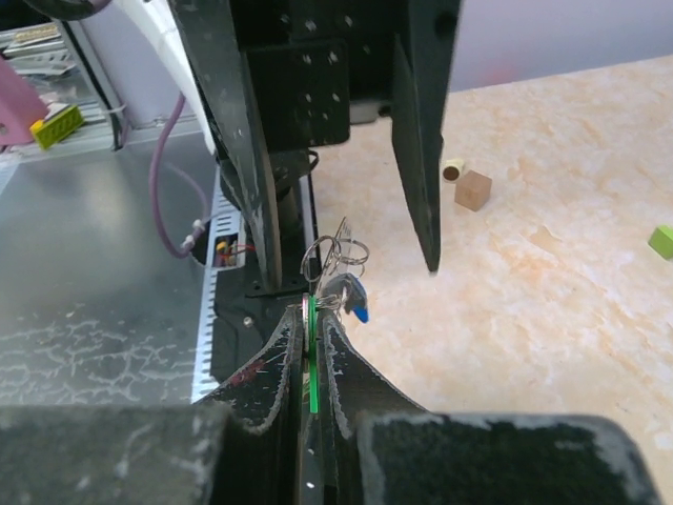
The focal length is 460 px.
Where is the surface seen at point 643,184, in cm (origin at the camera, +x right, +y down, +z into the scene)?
(35.5, -7.9, 53.1)

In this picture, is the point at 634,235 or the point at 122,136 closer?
the point at 634,235

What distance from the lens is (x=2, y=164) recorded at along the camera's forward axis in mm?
731

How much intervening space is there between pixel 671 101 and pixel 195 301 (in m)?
0.68

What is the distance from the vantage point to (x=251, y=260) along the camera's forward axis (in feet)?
1.70

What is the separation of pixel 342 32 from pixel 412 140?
0.05 metres

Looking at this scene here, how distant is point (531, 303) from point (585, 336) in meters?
0.05

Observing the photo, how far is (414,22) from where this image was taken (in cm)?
14.6

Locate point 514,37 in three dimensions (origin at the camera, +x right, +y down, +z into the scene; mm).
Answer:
(278, -336, 715)

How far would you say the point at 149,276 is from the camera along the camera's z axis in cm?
52.3

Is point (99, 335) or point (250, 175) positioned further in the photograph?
point (99, 335)

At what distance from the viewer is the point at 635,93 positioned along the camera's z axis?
0.65 metres

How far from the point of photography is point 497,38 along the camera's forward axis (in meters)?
0.71

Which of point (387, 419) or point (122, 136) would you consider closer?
point (387, 419)

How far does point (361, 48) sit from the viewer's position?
17.3cm

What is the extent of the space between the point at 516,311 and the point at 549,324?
1.19 inches

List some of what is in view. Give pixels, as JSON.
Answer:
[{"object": "green-tagged key", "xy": [313, 368]}, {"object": "blue-tagged key", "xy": [355, 307]}]

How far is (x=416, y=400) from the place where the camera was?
393 mm
